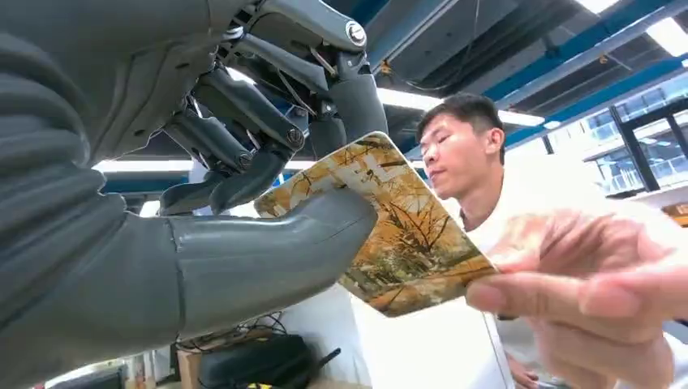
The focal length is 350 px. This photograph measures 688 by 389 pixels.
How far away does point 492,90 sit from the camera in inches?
147.37

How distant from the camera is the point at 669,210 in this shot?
197.5cm

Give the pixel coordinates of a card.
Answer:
[397, 235]
